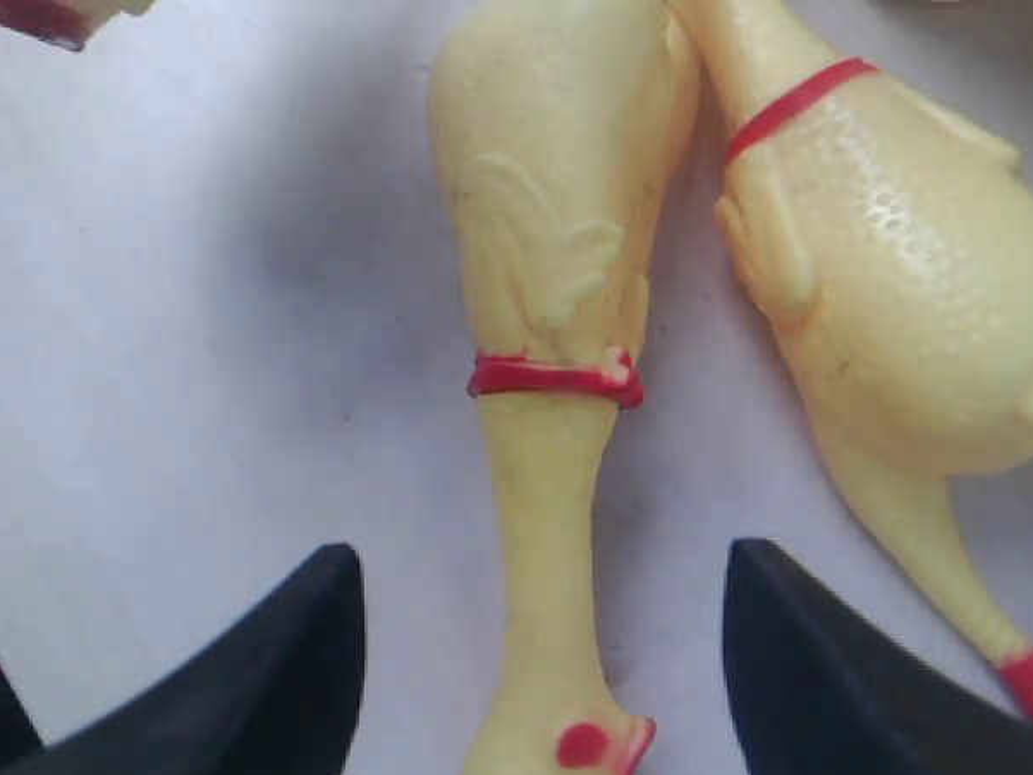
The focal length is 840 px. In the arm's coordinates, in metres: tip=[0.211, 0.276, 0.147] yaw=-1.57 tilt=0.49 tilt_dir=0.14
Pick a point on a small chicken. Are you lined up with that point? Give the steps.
Small chicken: pixel (927, 292)
Spot straight below the gripper: (562, 546)
Offset right in the picture: about 0.093 m
Offset up in the picture: about 0.068 m
Picture right, in the arm's axes = (cos(yaw), sin(yaw)) = (cos(-1.57), sin(-1.57)) = (0.001, -1.000)
Picture up, in the arm's axes = (-sin(yaw), cos(yaw)) = (1.000, 0.001)
Move = offset right * picture right + offset up * picture up = 0.093 * (0.001, -1.000) + 0.068 * (1.000, 0.001) = (0.068, -0.093) m
New position = tip + move = (0.211, 0.276) + (0.068, -0.093) = (0.279, 0.183) m
Distance to move = sqrt(0.068^2 + (-0.093)^2) = 0.115 m
Lined up (within 0.02 m)? 0.115 >= 0.02, so no
